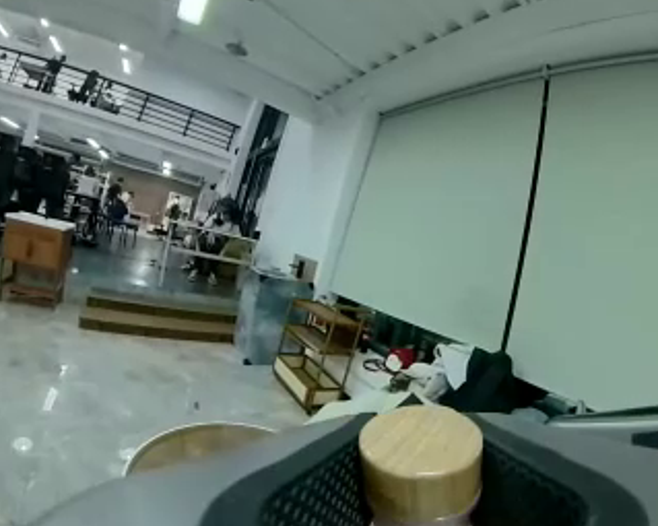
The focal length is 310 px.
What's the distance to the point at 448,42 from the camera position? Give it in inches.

Estimated at 71.8 in.

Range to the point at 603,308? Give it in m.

Somewhere near 1.063 m.

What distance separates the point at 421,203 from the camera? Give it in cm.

It's 218.9 cm away.

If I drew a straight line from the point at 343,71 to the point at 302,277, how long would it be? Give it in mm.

2053 mm

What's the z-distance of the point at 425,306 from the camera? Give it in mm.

It's roughly 2005 mm from the lens.

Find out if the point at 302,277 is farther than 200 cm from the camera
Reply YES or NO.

YES

